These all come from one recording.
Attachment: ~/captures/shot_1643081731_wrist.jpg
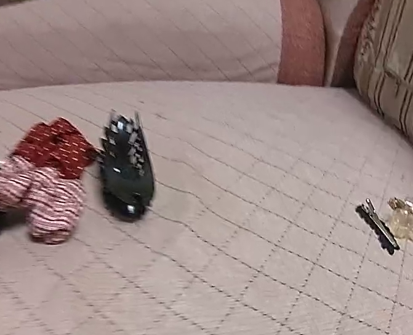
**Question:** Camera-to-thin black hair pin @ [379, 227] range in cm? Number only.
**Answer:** 32.9

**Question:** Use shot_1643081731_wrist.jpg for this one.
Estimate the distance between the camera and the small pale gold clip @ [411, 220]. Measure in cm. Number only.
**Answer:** 32.6

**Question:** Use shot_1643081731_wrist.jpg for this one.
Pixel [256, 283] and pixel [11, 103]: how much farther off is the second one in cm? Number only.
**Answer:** 24.8

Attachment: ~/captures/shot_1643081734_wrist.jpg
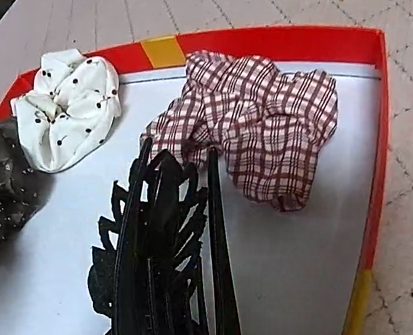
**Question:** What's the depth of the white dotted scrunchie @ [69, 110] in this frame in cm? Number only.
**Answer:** 21.7

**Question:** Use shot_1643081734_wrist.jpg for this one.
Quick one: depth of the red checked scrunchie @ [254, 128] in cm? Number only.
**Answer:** 14.2

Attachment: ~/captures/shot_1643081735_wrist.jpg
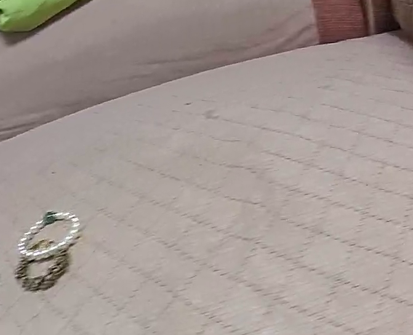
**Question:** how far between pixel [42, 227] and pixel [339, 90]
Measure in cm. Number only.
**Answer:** 38.4

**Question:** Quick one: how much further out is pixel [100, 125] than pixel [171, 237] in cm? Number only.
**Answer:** 20.2

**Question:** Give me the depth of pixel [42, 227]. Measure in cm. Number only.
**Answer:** 37.1

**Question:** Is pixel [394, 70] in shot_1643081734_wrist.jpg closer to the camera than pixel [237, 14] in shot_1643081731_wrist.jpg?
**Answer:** Yes

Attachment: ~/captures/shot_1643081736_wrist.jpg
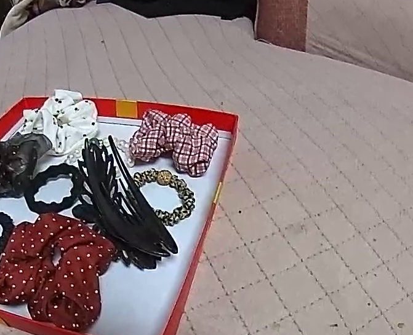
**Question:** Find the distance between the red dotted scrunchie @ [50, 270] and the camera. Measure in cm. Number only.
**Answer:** 23.4

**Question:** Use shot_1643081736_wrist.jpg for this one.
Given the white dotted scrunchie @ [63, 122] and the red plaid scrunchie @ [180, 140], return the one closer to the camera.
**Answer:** red plaid scrunchie

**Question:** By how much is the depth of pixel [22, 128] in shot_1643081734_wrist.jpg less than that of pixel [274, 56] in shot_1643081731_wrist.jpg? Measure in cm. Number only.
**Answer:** 45.5

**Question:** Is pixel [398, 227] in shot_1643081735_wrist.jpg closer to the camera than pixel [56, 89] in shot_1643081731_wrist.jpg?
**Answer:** Yes

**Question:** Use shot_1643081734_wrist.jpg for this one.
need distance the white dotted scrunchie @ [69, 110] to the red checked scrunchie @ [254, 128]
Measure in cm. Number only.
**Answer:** 12.6

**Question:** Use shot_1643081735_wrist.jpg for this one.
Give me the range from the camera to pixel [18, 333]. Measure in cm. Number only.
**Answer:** 26.6

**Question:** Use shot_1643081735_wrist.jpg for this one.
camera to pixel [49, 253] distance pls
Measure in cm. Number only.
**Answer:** 33.0

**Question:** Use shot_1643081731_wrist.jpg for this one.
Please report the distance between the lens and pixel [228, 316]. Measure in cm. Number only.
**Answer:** 23.5

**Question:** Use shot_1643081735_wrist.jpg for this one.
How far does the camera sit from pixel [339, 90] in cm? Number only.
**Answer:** 44.9

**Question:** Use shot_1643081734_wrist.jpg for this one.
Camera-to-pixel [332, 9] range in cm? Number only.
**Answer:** 21.8

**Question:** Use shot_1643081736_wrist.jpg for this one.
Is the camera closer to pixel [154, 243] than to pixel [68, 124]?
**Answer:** Yes

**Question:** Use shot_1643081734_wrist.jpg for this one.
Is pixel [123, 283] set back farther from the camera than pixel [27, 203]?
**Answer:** No

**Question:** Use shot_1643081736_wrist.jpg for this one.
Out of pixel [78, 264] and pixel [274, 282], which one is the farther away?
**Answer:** pixel [274, 282]

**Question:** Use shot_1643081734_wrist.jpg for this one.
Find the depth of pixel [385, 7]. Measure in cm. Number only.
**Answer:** 20.2

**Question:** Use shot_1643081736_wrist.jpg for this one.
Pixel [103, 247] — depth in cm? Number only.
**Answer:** 24.5

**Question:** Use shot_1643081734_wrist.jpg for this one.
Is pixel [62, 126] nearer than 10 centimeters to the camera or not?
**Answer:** No

